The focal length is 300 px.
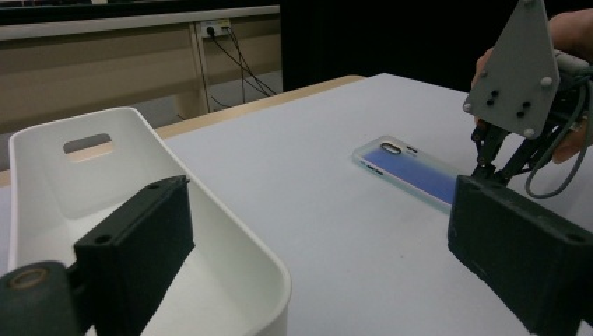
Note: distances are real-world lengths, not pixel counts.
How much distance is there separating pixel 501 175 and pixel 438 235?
0.082 m

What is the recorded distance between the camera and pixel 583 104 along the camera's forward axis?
0.211m

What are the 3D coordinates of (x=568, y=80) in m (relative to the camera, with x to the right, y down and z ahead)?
(0.185, -0.059, 0.204)

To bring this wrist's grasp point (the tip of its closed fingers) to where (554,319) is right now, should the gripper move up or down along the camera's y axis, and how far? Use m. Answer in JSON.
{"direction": "down", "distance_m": 0.025}

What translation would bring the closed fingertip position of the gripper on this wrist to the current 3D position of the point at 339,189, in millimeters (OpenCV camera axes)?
(39, 17, 225)

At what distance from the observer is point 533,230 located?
0.066m

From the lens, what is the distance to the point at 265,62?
6.118ft

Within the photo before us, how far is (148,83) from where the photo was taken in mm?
1506

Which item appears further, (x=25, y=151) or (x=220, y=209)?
(x=25, y=151)

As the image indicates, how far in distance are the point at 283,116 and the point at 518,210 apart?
0.457m

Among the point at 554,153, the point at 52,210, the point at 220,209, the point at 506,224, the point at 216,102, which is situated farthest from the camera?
the point at 216,102

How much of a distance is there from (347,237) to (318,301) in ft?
0.236

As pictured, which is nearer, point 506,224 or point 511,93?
point 506,224

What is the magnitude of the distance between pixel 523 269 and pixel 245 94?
1937 millimetres

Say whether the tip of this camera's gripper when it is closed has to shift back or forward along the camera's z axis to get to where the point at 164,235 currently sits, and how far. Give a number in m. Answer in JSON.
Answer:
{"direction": "back", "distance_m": 0.034}

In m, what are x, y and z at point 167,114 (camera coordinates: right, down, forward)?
(-0.917, -0.383, 2.162)

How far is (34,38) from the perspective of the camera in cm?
117.0

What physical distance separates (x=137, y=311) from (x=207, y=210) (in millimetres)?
126

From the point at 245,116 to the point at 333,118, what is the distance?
0.148m

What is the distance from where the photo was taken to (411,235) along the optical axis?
0.278 metres

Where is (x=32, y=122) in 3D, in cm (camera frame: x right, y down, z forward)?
(-111.6, -19.2, 127.9)

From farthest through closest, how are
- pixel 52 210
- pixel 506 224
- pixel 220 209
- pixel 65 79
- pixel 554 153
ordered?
pixel 65 79 > pixel 52 210 > pixel 554 153 > pixel 220 209 > pixel 506 224

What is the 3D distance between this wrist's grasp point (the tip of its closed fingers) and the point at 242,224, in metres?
0.060

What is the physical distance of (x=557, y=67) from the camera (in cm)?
19.2

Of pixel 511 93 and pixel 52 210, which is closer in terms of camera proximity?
pixel 511 93

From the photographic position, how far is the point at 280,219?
11.76 inches

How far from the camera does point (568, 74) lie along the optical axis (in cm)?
20.3
